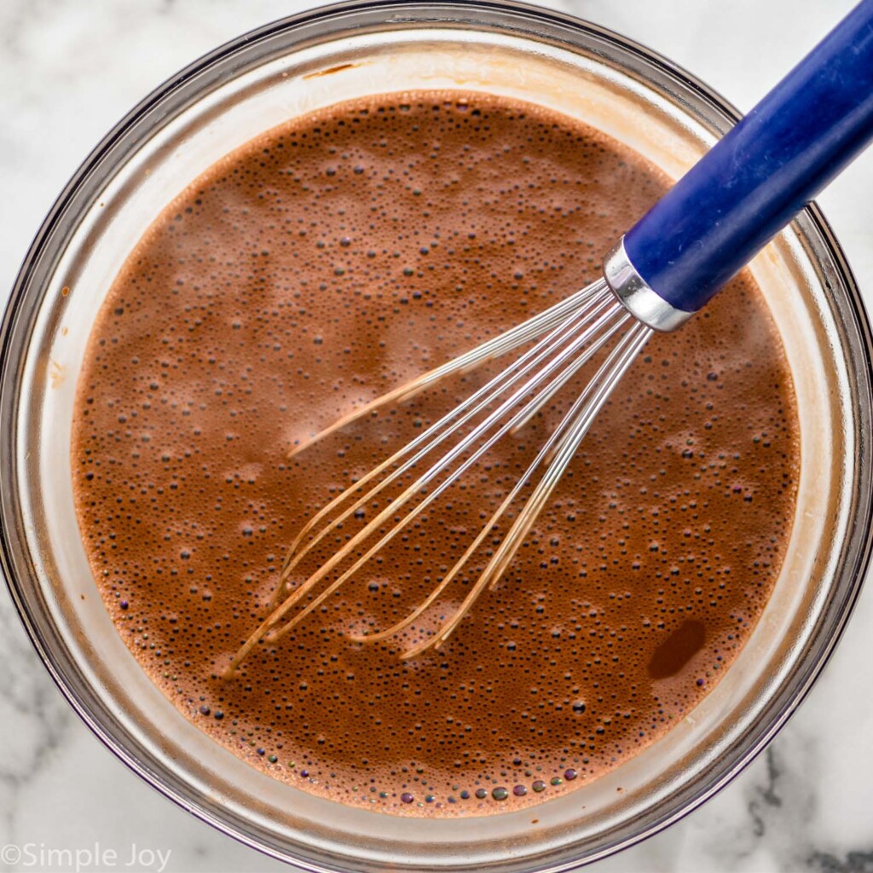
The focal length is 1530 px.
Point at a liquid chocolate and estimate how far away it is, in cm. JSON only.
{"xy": [333, 338], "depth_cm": 40.5}
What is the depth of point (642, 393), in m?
0.41
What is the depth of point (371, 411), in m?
0.41
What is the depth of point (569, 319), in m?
0.40
